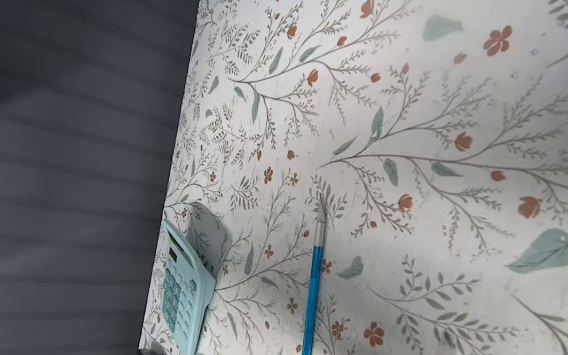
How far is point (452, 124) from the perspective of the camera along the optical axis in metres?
0.244

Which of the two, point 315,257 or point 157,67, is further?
point 157,67

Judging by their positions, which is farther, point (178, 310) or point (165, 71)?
point (165, 71)

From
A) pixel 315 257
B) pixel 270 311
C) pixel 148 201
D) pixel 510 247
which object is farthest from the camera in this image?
pixel 148 201

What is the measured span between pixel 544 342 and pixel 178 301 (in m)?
0.406

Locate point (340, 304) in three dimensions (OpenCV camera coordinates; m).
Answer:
(0.046, 0.097, 0.284)

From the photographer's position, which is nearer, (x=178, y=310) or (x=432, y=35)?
(x=432, y=35)

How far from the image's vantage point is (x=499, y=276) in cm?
20.1

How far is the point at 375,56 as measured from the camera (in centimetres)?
31.1

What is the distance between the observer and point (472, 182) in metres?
0.225

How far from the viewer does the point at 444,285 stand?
22.4 cm

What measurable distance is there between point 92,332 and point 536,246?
662mm

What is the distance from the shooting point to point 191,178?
1.806ft

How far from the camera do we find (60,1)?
56.7 centimetres

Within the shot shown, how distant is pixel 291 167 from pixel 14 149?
17.15 inches

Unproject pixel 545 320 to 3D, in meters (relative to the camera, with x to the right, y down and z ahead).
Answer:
(0.137, 0.070, 0.180)

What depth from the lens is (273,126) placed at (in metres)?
0.407

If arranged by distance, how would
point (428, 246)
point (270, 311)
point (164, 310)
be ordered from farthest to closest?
point (164, 310), point (270, 311), point (428, 246)

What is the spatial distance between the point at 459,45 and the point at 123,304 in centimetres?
62.6

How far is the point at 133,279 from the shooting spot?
63.4cm

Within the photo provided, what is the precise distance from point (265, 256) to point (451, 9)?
257mm

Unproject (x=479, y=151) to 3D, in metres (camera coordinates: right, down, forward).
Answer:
(0.122, -0.014, 0.227)

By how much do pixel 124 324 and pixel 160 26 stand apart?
1.617 feet
